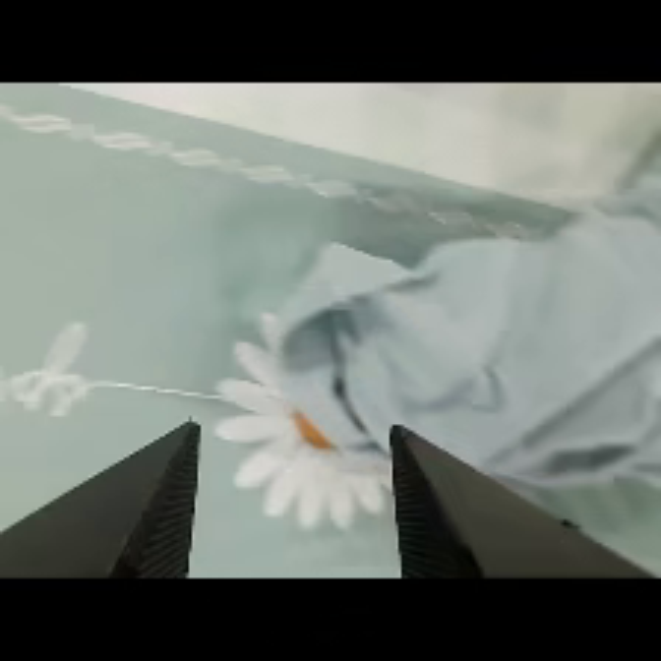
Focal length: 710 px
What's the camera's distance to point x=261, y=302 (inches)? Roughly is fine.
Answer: 14 inches
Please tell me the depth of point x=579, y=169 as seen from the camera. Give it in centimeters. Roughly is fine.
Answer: 41 centimeters
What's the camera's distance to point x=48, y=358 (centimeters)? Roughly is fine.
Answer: 33 centimeters
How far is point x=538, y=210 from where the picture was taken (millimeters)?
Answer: 399 millimeters
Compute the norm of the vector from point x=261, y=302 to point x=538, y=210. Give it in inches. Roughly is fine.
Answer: 7 inches
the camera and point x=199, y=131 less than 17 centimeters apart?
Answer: Nope
